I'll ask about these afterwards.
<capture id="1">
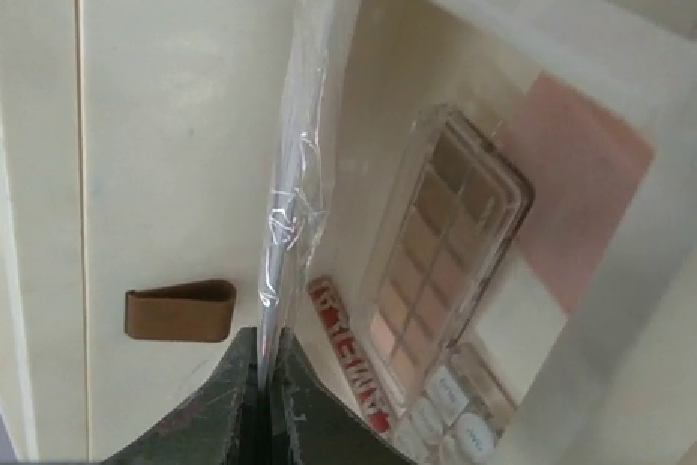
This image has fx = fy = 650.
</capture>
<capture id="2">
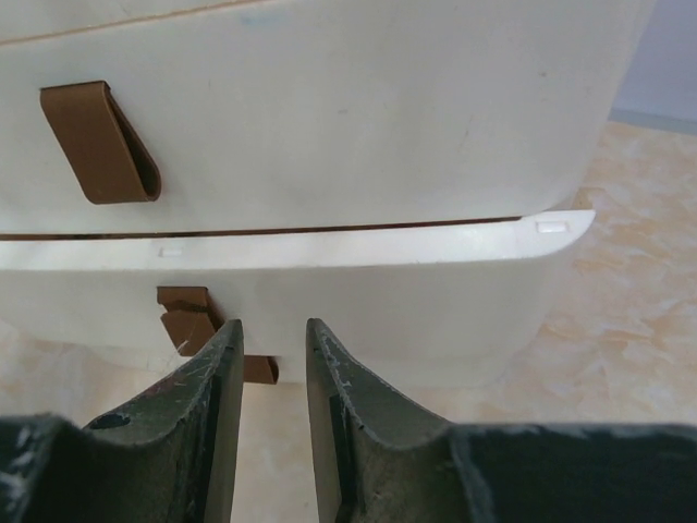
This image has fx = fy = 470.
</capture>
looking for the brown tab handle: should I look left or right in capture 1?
left

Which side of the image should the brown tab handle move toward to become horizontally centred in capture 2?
right

